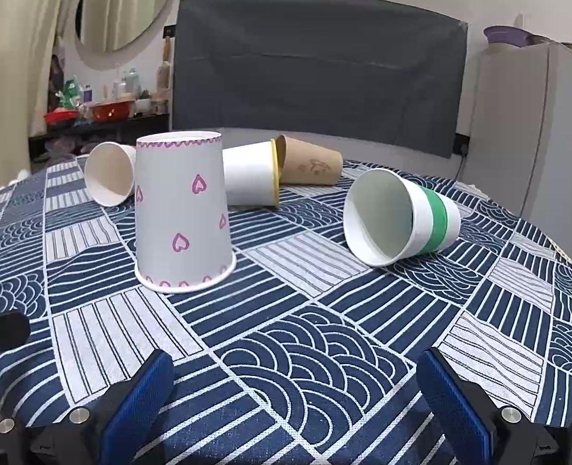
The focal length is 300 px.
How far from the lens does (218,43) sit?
1026 millimetres

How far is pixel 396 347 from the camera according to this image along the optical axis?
0.15 m

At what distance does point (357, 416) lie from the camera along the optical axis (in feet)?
0.35

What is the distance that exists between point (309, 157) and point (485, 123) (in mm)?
937

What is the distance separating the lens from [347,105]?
3.475 ft

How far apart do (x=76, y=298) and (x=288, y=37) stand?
3.780 ft

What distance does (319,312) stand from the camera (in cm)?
17.0

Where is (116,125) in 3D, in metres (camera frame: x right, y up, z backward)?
(-0.601, 0.399, -0.911)

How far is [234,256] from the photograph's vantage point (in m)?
0.21

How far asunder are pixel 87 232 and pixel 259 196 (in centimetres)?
17.3

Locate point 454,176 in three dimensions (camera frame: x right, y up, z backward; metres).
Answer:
(0.695, 0.250, -1.104)

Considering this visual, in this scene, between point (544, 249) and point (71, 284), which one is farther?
point (544, 249)

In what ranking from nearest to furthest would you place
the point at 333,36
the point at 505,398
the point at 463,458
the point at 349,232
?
the point at 463,458 < the point at 505,398 < the point at 349,232 < the point at 333,36

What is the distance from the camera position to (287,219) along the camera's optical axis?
0.30 meters

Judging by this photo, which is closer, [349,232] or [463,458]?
[463,458]

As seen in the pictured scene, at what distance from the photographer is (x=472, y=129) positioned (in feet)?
3.31

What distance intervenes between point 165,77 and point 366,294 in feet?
4.23

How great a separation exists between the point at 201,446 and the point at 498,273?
282 mm

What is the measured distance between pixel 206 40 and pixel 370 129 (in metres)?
0.76

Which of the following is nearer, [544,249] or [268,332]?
[268,332]

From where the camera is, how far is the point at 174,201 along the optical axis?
0.16 m

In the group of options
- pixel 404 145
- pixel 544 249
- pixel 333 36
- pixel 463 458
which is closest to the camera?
pixel 463 458

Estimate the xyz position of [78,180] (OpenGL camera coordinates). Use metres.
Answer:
(-0.343, 0.096, -0.414)
